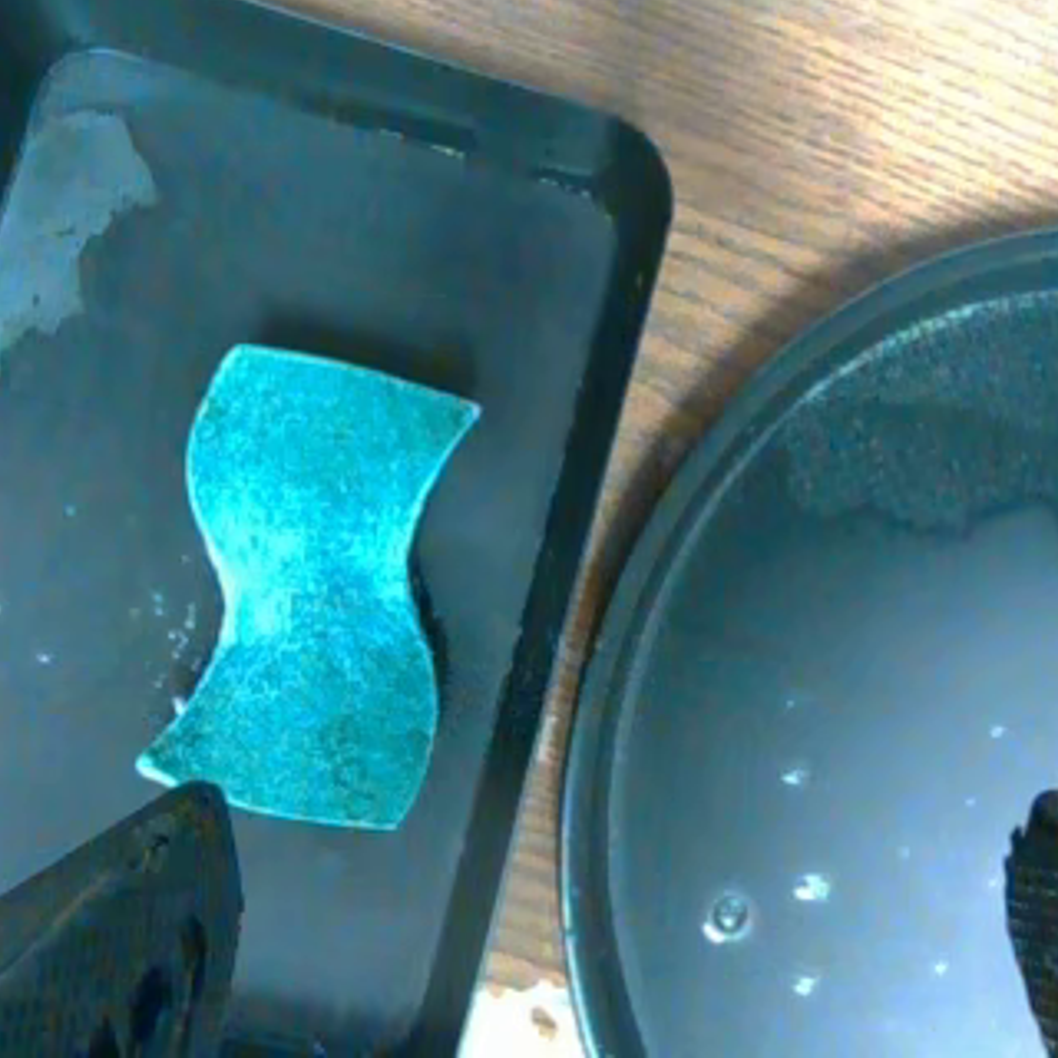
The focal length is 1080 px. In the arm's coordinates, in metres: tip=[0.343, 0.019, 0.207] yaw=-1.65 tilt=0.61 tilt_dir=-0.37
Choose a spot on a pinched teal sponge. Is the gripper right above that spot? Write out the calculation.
Pinched teal sponge: at (322, 444)
Going straight down, the gripper lands at: (473, 679)
Error right in the image ≈ -0.042 m
Error up in the image ≈ 0.061 m
Image right, in the arm's axes = (cos(yaw), sin(yaw)) = (cos(-1.65), sin(-1.65)) = (-0.079, -0.997)
Image up, in the arm's axes = (-sin(yaw), cos(yaw)) = (0.997, -0.079)
Move = error right · image right + error up · image up = -0.042 · (-0.079, -0.997) + 0.061 · (0.997, -0.079) = (0.064, 0.037) m
Goal = tip + move = (0.343, 0.019) + (0.064, 0.037) = (0.407, 0.056) m
Distance to move = √(0.064² + 0.037²) = 0.074 m
Lined up (within 0.02 m)? 0.074 ≥ 0.02, so no
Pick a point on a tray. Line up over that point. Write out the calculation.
Tray: at (196, 180)
Going straight down, the gripper lands at: (473, 679)
Error right in the image ≈ -0.082 m
Error up in the image ≈ 0.141 m
Image right, in the arm's axes = (cos(yaw), sin(yaw)) = (cos(-1.65), sin(-1.65)) = (-0.079, -0.997)
Image up, in the arm's axes = (-sin(yaw), cos(yaw)) = (0.997, -0.079)
Move = error right · image right + error up · image up = -0.082 · (-0.079, -0.997) + 0.141 · (0.997, -0.079) = (0.147, 0.071) m
Goal = tip + move = (0.343, 0.019) + (0.147, 0.071) = (0.490, 0.090) m
Distance to move = √(0.147² + 0.071²) = 0.163 m
Lined up before moving (within 0.02 m)? 0.163 ≥ 0.02, so no
